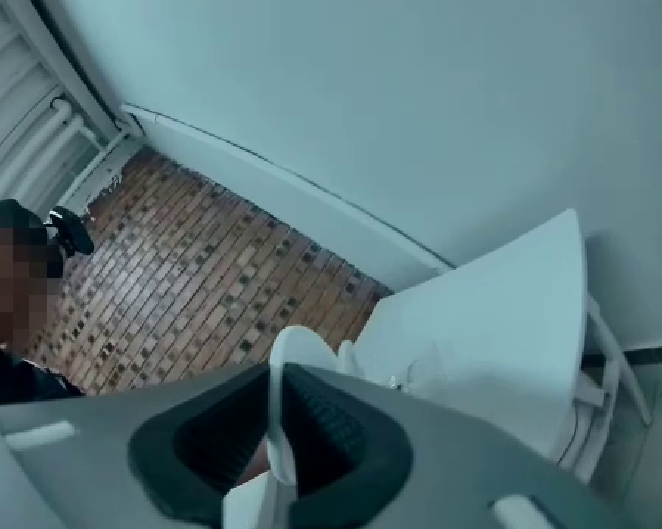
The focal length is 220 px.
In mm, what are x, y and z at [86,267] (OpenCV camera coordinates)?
(-1332, 34, 776)

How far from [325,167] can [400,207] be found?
0.757ft

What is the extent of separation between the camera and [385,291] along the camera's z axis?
1068mm

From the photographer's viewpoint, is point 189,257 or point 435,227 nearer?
point 435,227

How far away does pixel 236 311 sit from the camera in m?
0.92

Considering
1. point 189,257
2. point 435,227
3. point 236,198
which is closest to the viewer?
point 435,227

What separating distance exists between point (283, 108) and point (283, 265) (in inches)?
26.89

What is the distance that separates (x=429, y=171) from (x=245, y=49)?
0.48m

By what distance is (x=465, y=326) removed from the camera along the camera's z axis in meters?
0.40

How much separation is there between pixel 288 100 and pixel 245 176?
1.577ft

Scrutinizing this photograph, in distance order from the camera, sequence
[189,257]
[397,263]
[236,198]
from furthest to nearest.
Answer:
1. [236,198]
2. [189,257]
3. [397,263]

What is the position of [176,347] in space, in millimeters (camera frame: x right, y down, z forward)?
(-676, 386, 814)

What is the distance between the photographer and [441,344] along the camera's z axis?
43.2 cm

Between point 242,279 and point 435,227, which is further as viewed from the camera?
point 242,279

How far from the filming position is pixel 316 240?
41.33 inches

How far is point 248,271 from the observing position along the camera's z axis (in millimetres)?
975

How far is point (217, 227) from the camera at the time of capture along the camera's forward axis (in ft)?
3.29

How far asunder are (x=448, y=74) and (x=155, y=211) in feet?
4.36

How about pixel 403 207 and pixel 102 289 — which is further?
pixel 102 289

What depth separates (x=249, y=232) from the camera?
1027 mm

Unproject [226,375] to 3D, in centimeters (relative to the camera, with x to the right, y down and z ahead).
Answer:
(-4.3, 4.8, 8.3)

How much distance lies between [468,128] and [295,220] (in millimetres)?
760

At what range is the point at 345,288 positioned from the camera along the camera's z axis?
3.405ft
